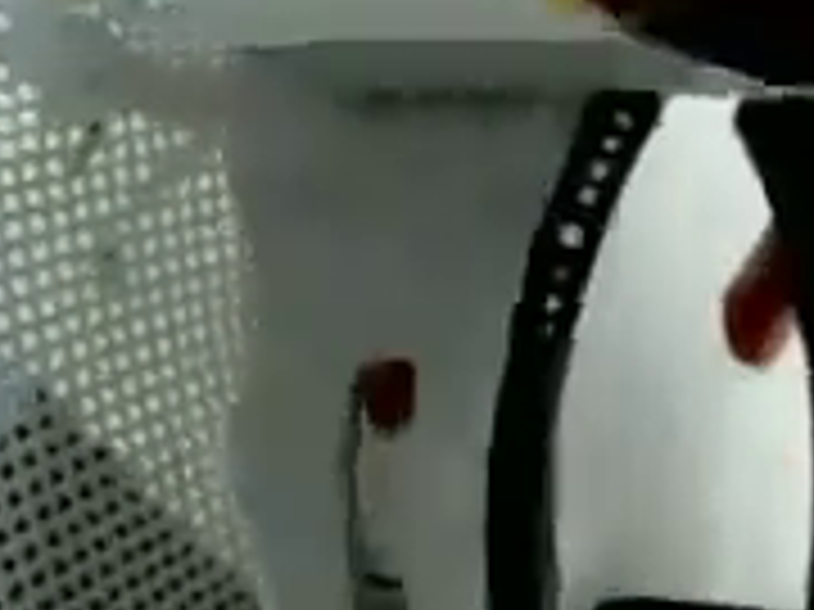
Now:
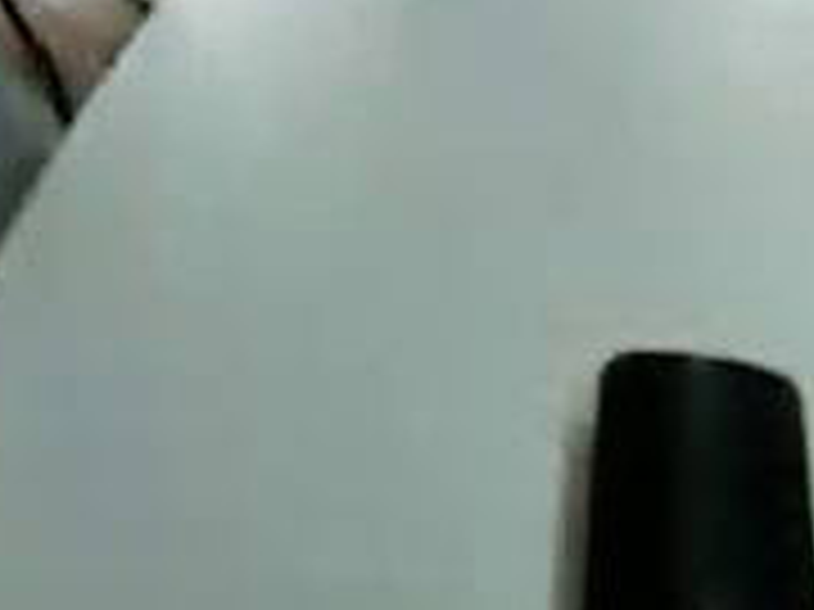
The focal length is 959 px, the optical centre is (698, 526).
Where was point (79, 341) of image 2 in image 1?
[745, 424]
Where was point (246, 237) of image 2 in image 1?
out of view
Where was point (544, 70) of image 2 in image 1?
out of view
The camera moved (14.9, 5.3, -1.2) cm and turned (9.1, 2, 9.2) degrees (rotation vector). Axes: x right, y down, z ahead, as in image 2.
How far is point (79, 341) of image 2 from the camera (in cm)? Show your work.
Match in image 1: (745, 424)
Lens distortion: too large to triangulate
Depth ≈ 19.0 cm
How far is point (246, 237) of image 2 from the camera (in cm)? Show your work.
Match in image 1: out of view, so can't triangulate
Depth ≈ 20.9 cm
